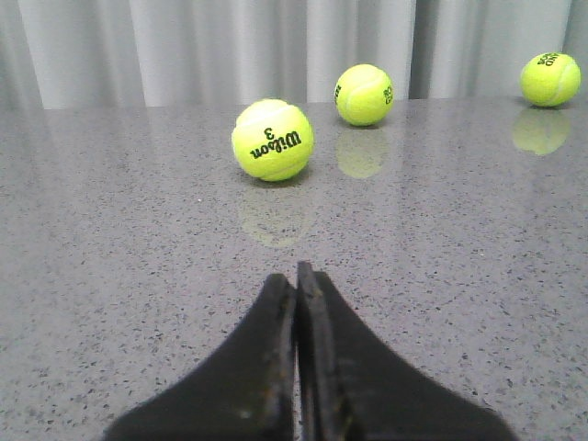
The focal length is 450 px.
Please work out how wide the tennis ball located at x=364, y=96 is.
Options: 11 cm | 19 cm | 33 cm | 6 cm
6 cm
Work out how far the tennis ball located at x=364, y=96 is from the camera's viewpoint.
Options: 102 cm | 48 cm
48 cm
